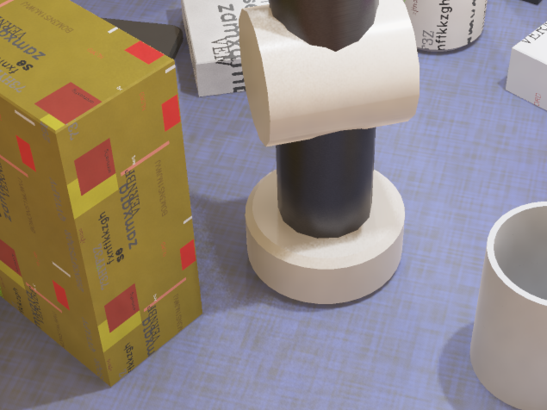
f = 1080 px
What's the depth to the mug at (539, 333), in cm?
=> 48.0 cm.
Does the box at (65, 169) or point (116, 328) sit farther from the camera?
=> Point (116, 328).
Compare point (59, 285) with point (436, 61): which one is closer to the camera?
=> Point (59, 285).
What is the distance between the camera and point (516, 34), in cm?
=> 74.3 cm.
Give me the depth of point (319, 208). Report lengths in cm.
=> 54.3 cm.
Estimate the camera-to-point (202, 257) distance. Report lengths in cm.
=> 59.8 cm.
